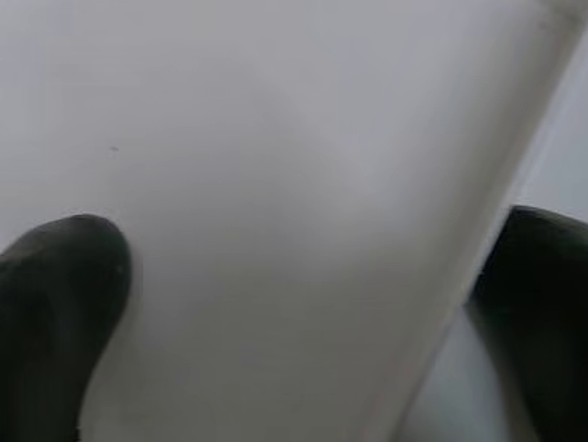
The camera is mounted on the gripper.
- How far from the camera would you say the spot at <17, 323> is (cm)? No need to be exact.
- 7 cm
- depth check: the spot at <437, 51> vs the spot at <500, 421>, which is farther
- the spot at <437, 51>
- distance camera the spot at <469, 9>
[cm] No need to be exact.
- 14 cm
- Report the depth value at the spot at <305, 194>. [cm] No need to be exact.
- 12 cm
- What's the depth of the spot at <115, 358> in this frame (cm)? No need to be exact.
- 10 cm
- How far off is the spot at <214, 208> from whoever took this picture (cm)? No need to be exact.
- 12 cm
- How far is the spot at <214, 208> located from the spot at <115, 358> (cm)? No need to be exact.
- 3 cm
